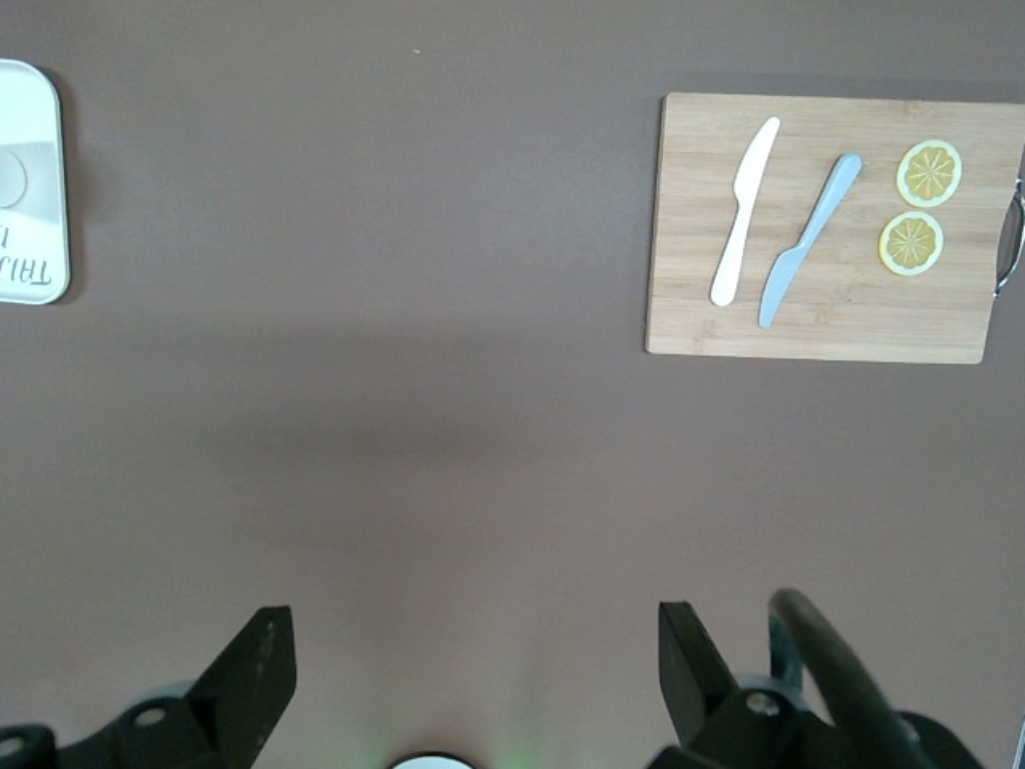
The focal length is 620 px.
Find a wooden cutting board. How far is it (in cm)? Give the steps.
Location: (844, 311)
Opposite edges: (831, 358), (840, 100)
Span in the image = sqrt((840 - 831)**2 + (358 - 100)**2) = 258 px
Physical span ~ 23.6 cm
Depth = focal length * physical span / span in the image = 620 * 23.6 / 258 = 56.7 cm
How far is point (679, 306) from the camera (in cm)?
59.2
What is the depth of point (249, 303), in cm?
60.9
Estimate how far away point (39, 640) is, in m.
0.685
